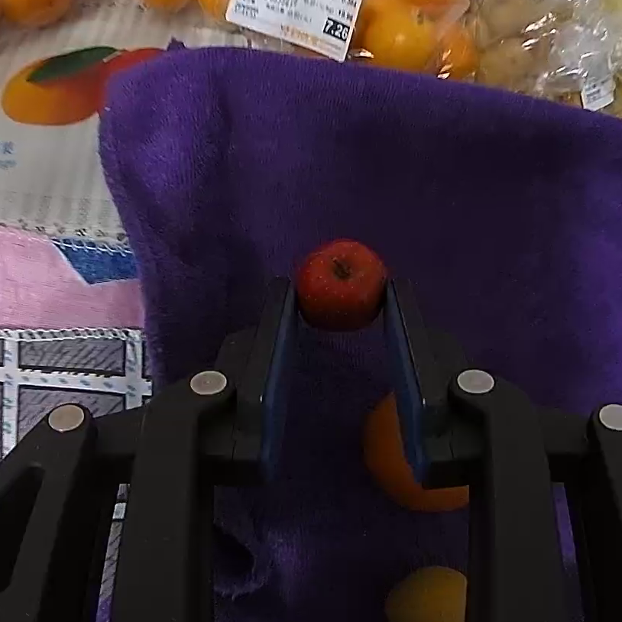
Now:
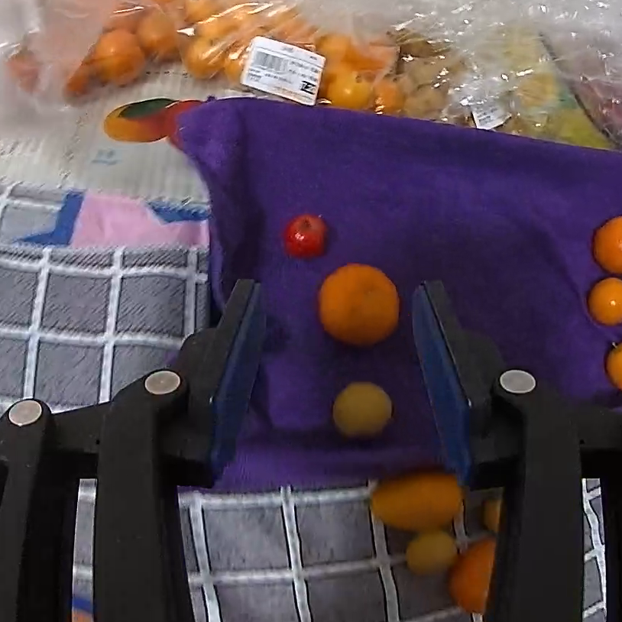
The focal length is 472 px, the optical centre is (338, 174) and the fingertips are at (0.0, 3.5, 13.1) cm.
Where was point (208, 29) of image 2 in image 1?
out of view
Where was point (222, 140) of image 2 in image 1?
[185, 124]
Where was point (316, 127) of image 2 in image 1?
[352, 102]
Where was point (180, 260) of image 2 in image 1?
[114, 360]
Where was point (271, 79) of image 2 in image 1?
[275, 15]
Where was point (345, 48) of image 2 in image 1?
out of view
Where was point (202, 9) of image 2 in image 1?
out of view
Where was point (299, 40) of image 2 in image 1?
out of view
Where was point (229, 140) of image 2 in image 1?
[197, 125]
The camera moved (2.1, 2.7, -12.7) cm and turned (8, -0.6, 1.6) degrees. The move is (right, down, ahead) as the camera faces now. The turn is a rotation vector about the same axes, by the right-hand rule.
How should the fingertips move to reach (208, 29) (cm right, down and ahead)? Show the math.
Same point in image 1: out of view, so can't triangulate
Depth ≈ 32.7 cm
Right of the camera ≈ -9.5 cm
Down from the camera ≈ -10.7 cm
From the fingertips = (right, down, depth) - fingertips = (-9.5, -10.7, 32.7) - (0.0, 3.5, 13.1) = (-9.5, -14.2, 19.6) cm
Between the fingers? no
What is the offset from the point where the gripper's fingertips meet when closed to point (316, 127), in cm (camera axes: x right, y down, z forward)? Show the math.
Same point in image 1: (352, 102)
Lens distortion: small
With the camera's turn undone = (352, 102) rotated by (-8, 0.6, -1.6) degrees = (356, 168)
Parallax in y = 168 - 127 = 41 px
Pixels from centre = 168 - 174 = -6 px
Depth = (focal length · move down - pixels from centre · move ahead) / parallax = (472 · 2.7 - (-6) · (-12.7)) / 41 = (1274.4 - 76.2) / 41 = 1198.2 / 41 = 29.2 cm
Right of the camera = (x - centre x) · depth / focal length = (316 - 338) · 29.2 / 472 = -1.4 cm
Down from the camera = (y - centre y) · depth / focal length = (127 - 174) · 29.2 / 472 = -2.9 cm
From the fingertips = (right, down, depth) - fingertips = (-1.4, -2.9, 29.2) - (0.0, 3.5, 13.1) = (-1.4, -6.4, 16.1) cm
Between the fingers? no
